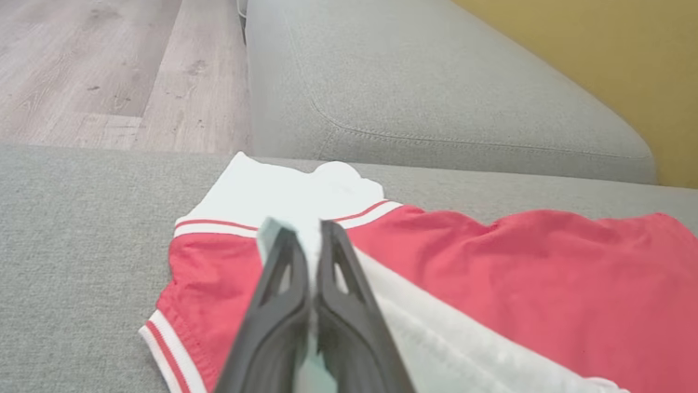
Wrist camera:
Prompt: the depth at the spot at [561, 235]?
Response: About 33.0 cm.

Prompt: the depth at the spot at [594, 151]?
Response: About 64.8 cm.

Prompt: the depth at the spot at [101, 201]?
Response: About 28.3 cm.

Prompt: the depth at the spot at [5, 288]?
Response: About 21.1 cm.

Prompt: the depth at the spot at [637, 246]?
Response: About 35.7 cm.

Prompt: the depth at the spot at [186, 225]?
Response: About 25.9 cm.

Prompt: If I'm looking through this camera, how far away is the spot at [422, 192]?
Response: About 38.0 cm.

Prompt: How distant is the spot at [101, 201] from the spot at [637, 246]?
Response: About 38.8 cm.

